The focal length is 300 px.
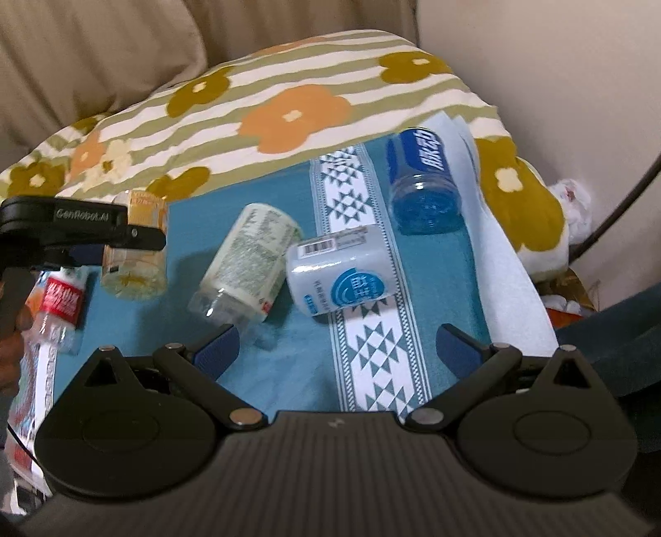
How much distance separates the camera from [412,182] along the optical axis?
0.244 metres

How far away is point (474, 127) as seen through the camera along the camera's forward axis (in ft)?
1.681

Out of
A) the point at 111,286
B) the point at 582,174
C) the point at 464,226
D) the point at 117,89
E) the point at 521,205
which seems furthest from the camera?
the point at 117,89

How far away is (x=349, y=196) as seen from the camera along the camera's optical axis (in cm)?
32.0

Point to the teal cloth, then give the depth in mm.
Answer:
(289,351), 247 mm

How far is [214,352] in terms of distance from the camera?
0.106 metres

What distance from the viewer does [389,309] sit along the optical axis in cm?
25.1

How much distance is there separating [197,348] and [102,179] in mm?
1035

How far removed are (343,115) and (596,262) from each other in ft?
2.350

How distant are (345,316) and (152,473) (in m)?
0.223

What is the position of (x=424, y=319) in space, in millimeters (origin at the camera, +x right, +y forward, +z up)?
(73, 241, -53)

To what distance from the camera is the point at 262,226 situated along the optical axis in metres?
0.242

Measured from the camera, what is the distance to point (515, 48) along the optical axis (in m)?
0.562

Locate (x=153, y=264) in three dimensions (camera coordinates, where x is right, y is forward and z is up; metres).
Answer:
(-0.137, 0.204, -0.008)

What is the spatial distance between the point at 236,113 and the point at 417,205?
715mm

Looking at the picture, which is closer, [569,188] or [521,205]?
[521,205]

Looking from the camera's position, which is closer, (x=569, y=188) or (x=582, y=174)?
(x=582, y=174)

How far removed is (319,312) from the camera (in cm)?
22.8
